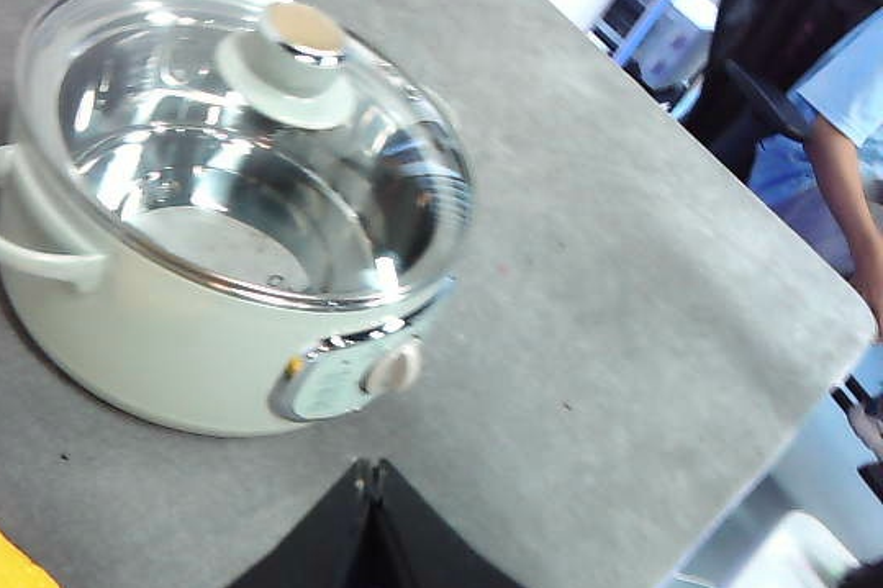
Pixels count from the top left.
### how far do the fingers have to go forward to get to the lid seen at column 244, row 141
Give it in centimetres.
Around 36.4 centimetres forward.

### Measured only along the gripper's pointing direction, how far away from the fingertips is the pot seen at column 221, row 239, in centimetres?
Roughly 36.7 centimetres ahead of the tips.

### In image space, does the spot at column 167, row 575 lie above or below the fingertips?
The spot at column 167, row 575 appears below the fingertips in the shot.

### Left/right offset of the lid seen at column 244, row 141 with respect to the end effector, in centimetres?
Looks like 7.9 centimetres to the left.

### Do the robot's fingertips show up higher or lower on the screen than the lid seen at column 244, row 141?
In the frame, the robot's fingertips appear lower than the lid seen at column 244, row 141.

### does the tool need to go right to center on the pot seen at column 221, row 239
no

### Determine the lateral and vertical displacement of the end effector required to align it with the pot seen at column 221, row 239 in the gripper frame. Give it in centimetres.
You'd move 9.9 centimetres to the left and 4.1 centimetres down.

